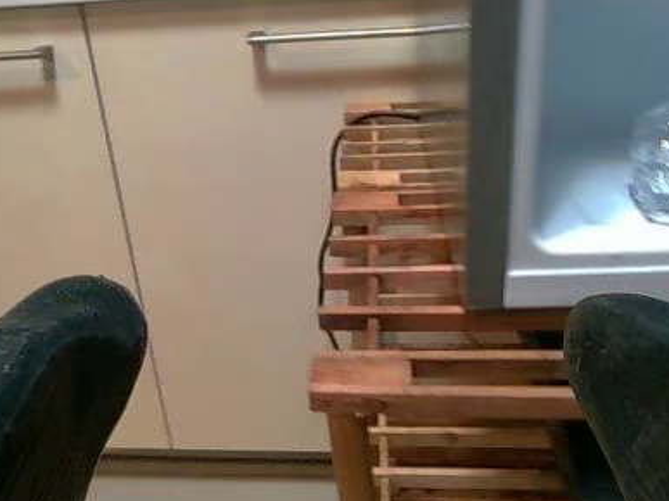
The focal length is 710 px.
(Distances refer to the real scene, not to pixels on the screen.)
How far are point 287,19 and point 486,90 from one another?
1.689 feet

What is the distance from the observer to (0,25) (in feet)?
2.638

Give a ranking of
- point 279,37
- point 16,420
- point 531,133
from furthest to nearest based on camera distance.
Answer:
point 279,37, point 531,133, point 16,420

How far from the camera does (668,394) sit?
80 millimetres

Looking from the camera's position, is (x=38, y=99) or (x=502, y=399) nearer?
(x=502, y=399)

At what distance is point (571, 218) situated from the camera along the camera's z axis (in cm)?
40.4

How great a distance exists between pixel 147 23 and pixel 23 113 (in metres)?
0.199

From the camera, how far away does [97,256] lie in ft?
3.108

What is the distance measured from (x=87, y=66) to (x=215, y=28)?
6.43 inches

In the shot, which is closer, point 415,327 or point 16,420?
point 16,420

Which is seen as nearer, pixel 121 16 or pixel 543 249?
pixel 543 249

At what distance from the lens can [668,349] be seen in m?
0.080

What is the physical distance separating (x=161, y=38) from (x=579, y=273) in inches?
23.61

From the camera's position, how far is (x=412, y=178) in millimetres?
611

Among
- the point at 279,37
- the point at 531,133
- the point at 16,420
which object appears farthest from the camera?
the point at 279,37

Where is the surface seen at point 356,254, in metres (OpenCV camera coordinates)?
(0.016, 0.003, 0.511)

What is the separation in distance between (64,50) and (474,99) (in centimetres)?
63.4

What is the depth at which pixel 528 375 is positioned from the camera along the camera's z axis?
14.79 inches

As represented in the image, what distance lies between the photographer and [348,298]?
0.472 meters

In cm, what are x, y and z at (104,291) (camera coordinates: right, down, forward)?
(-2.9, 0.5, 8.8)

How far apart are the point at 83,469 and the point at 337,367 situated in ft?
0.967

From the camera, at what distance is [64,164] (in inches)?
34.75

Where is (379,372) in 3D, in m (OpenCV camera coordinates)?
(0.023, 0.064, 0.374)
